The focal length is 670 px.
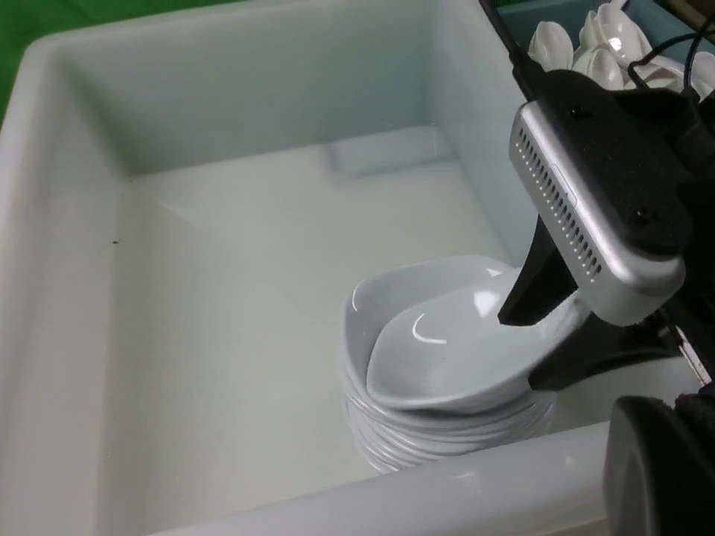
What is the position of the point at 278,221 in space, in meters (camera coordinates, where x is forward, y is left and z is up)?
(0.640, 0.074, 0.044)

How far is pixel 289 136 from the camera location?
69.9cm

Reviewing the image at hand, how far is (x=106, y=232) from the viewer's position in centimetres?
61.8

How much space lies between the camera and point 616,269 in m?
0.208

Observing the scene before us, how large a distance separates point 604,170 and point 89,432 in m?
0.392

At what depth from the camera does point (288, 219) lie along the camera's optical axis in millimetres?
640

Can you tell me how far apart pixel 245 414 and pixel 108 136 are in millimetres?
326

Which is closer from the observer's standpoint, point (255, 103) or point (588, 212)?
point (588, 212)

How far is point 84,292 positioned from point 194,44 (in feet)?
0.803

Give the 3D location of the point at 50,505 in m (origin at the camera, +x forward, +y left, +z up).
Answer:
(0.398, 0.176, -0.137)

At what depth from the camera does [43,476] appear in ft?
1.313

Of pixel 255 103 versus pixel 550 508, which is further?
pixel 255 103

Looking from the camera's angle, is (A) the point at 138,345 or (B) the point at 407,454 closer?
(B) the point at 407,454

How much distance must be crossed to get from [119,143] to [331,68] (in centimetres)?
21.7

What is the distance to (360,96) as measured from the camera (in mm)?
684

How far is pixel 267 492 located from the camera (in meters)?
0.445

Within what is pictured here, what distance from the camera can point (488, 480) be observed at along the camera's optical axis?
28.3 centimetres

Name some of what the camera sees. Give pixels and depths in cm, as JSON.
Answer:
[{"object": "small white dish", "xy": [444, 350], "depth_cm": 39.9}]
